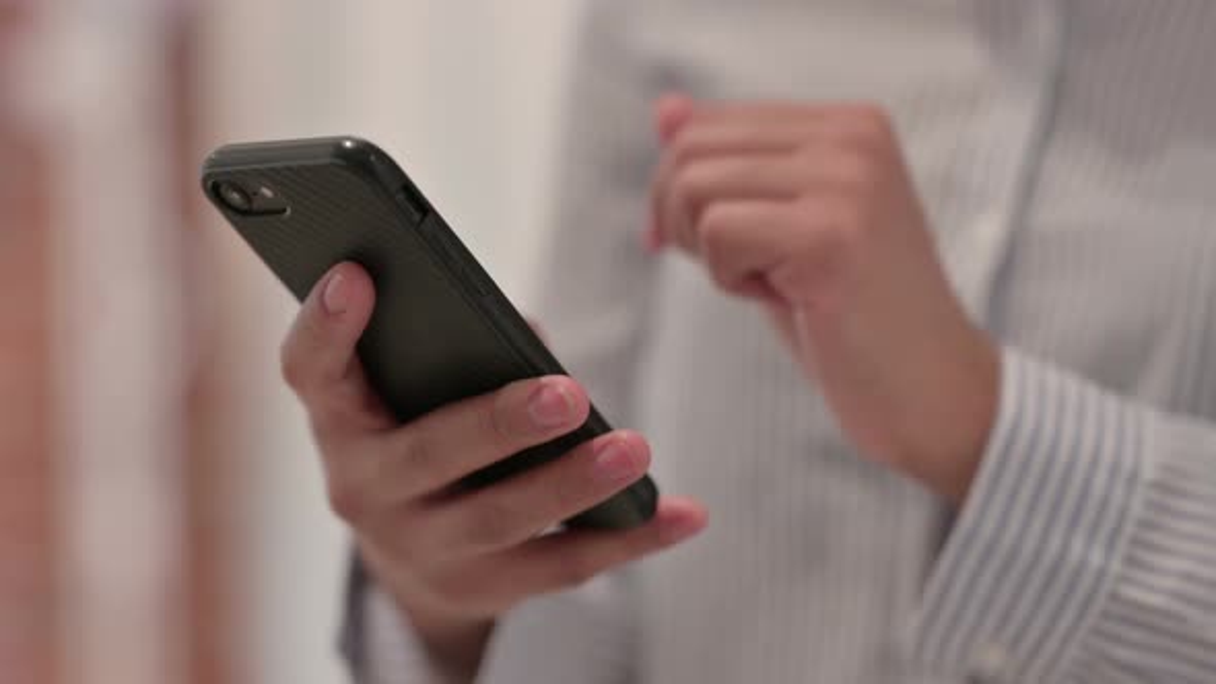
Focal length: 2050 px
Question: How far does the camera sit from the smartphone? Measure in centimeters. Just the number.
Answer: 50.5

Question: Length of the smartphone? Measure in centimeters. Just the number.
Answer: 13.8

